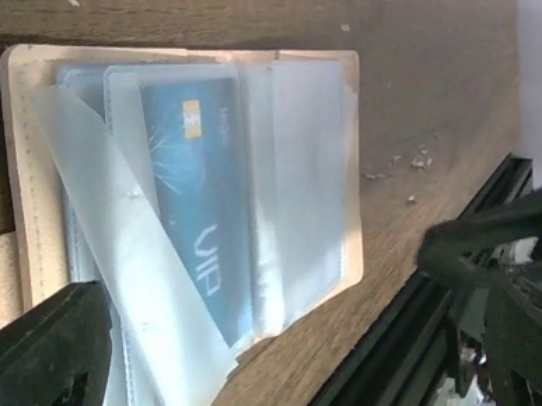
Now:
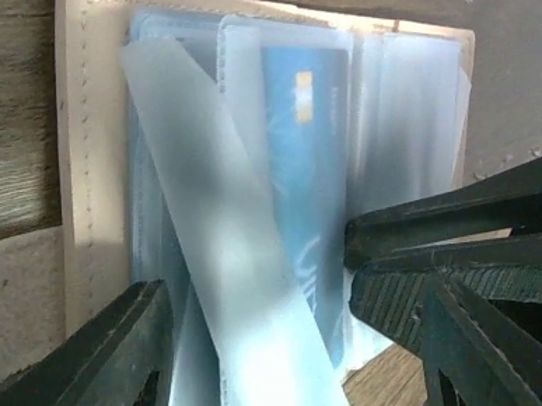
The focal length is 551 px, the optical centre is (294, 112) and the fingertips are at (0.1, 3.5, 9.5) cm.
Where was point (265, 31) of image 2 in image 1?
[147, 73]
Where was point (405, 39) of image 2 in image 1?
[288, 65]
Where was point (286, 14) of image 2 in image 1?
[178, 57]
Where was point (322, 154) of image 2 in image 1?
[214, 161]
